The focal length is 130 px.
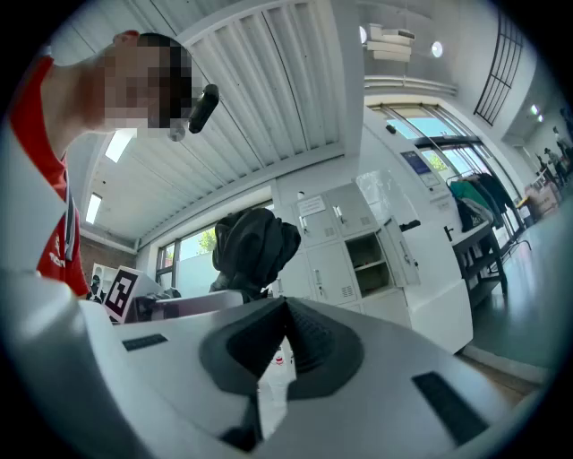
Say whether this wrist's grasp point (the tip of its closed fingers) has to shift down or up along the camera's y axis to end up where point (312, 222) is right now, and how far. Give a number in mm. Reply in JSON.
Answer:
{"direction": "up", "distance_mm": 101}

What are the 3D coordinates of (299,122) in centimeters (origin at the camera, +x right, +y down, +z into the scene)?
(14.9, -137.0, 147.3)

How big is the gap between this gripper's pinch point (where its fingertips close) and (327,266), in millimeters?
886

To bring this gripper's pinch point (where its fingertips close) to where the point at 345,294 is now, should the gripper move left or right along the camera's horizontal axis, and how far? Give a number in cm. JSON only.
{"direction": "right", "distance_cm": 39.0}

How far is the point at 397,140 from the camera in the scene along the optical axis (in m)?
1.65

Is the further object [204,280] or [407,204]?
[204,280]

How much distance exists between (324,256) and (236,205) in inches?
70.54

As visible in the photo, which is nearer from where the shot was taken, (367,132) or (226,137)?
(226,137)

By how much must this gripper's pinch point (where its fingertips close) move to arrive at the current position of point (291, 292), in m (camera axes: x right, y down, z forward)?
(0.032, 0.409, 0.816)

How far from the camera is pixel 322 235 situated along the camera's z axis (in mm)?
1011

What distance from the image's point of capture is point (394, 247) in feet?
2.30

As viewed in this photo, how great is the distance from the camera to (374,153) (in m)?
1.68

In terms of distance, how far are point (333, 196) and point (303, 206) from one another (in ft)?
0.88

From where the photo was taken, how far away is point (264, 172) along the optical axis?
1.97 meters

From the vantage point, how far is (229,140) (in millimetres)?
1492

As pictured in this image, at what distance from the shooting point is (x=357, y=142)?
5.139 feet

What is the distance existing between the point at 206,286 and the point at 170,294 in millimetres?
2452

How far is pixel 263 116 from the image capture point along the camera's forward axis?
4.335 feet

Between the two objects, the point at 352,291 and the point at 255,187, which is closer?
the point at 352,291

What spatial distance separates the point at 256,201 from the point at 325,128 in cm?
152.8

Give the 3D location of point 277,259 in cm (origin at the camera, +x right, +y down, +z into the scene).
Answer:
(-1.2, 3.7, 16.0)

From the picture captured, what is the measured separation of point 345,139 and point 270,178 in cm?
120.6

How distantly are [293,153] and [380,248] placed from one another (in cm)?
171.5

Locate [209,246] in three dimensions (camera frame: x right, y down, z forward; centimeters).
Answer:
(-148.6, 33.0, 235.6)

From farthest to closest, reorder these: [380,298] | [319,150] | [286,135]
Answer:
[319,150], [286,135], [380,298]

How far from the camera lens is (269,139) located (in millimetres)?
1607

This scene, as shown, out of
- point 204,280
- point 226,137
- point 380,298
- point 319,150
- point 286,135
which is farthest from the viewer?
point 204,280
